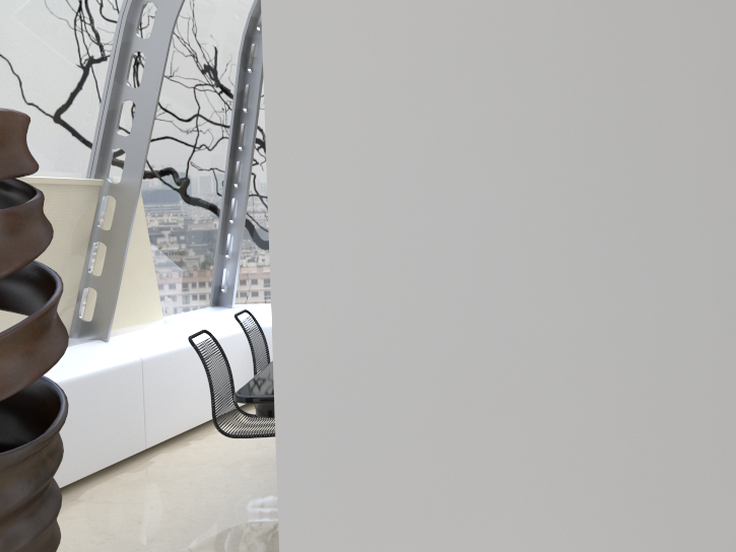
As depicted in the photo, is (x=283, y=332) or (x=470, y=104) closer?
(x=470, y=104)

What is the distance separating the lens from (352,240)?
279mm

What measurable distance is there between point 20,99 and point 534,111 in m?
5.02

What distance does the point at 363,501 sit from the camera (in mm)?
284

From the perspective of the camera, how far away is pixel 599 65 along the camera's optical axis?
25cm

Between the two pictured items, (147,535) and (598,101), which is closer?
(598,101)

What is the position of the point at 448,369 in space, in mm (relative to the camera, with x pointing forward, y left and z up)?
(272, -24, -29)

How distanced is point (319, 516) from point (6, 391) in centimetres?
259

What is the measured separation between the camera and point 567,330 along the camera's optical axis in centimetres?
26

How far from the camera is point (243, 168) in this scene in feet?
23.1

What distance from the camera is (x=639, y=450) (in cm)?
26

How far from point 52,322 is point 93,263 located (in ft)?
10.3

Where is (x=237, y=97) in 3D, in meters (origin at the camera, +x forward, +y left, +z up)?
(6.91, 0.99, 1.36)

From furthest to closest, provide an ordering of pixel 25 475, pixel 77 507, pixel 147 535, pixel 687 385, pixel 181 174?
pixel 181 174 > pixel 77 507 > pixel 147 535 > pixel 25 475 > pixel 687 385

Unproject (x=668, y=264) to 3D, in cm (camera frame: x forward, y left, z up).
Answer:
(25, -9, 0)

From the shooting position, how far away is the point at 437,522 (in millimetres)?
278

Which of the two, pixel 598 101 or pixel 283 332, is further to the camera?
pixel 283 332

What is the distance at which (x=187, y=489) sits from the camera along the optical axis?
4.96 metres

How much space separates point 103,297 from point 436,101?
5.65 metres

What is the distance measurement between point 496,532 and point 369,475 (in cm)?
4

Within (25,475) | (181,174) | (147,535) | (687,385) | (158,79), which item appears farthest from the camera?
(181,174)

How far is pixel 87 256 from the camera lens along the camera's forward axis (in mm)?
5679

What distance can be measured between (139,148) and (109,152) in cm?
22
